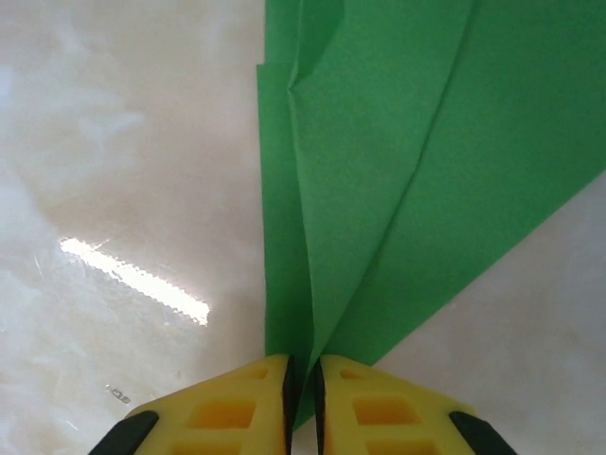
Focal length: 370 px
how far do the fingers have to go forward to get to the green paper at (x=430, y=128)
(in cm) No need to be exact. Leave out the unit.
2
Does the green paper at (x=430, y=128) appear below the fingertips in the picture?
no
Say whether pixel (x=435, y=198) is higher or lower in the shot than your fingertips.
higher
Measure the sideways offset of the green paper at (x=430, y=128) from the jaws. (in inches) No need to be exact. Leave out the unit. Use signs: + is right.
+1
